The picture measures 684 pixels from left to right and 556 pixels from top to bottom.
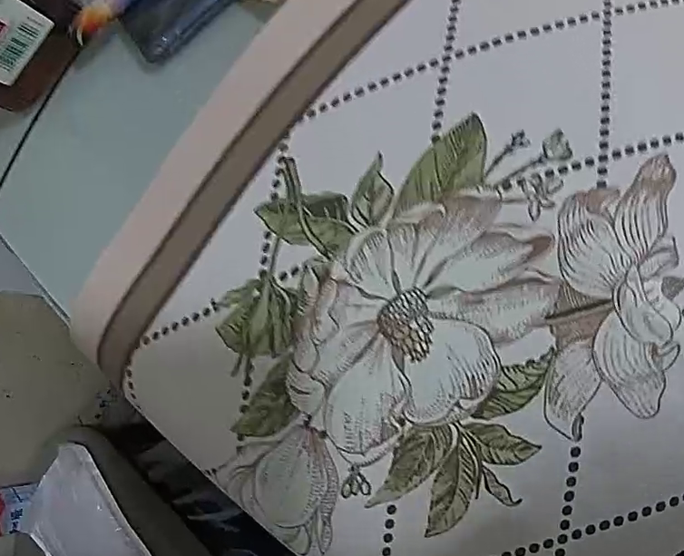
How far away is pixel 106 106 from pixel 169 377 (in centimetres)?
14.4

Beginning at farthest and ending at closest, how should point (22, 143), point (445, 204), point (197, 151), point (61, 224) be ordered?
point (22, 143), point (61, 224), point (197, 151), point (445, 204)

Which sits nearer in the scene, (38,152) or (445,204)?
(445,204)

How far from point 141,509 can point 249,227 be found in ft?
1.48

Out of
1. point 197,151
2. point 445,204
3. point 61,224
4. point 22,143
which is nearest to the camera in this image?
point 445,204

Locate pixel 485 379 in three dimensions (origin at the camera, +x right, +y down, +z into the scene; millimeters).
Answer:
(45, 32, 169)

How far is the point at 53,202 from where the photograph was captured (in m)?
0.26

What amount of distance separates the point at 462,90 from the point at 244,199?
3.49 inches

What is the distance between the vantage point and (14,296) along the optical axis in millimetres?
503

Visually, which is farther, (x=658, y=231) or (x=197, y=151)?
(x=197, y=151)

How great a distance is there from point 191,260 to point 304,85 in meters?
0.08

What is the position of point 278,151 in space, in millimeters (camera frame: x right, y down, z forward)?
(-25, -49, 210)

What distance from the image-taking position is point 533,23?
185mm

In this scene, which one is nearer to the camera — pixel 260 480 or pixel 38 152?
pixel 260 480

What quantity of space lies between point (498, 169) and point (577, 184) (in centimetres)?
2.6

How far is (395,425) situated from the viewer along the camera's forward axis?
0.18 metres

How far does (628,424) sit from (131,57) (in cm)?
27.4

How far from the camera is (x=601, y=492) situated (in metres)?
0.15

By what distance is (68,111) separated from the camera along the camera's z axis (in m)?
0.27

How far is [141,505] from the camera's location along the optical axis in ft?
1.75

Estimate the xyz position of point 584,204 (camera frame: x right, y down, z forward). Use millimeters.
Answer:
(76, -26, 167)

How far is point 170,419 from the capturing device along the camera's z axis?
0.674 ft

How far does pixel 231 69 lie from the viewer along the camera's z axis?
0.22 meters
